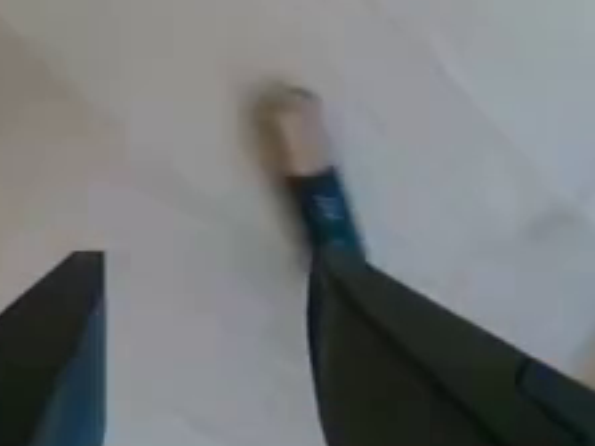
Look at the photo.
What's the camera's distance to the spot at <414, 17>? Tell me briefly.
6.7 inches, roughly.
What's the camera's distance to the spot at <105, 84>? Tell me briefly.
5.8 inches, roughly.
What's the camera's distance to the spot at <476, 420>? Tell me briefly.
2.8 inches, roughly.
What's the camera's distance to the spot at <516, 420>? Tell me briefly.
2.8 inches, roughly.
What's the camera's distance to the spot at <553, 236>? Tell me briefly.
8.2 inches, roughly.
